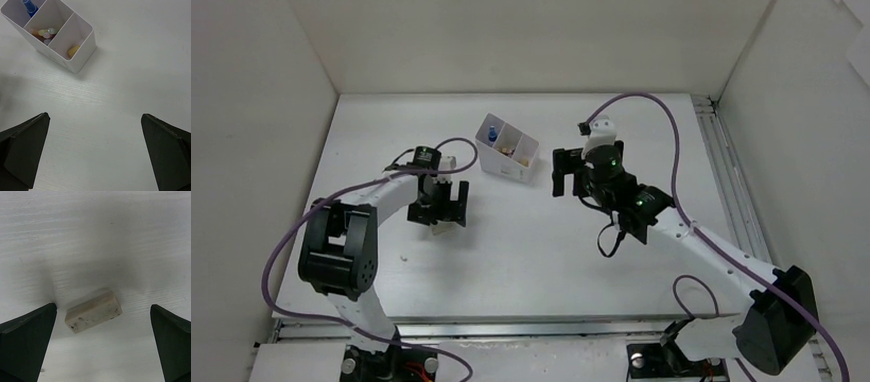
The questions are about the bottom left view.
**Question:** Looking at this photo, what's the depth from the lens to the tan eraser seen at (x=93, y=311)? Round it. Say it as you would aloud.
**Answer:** Fourteen centimetres.

